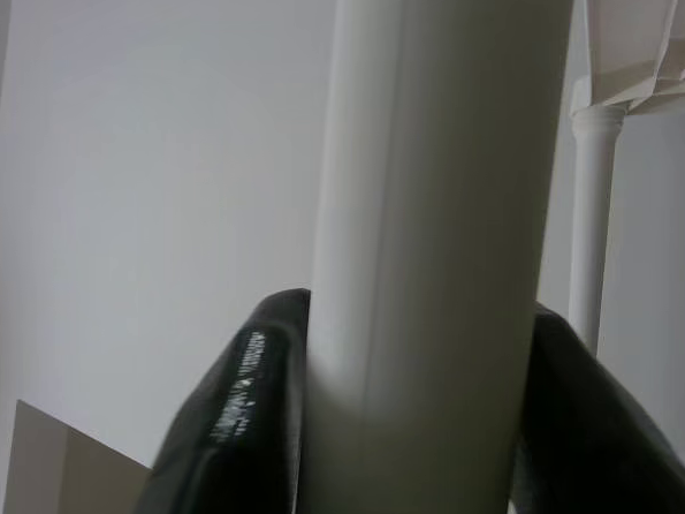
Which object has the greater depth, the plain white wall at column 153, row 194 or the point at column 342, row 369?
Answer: The plain white wall at column 153, row 194
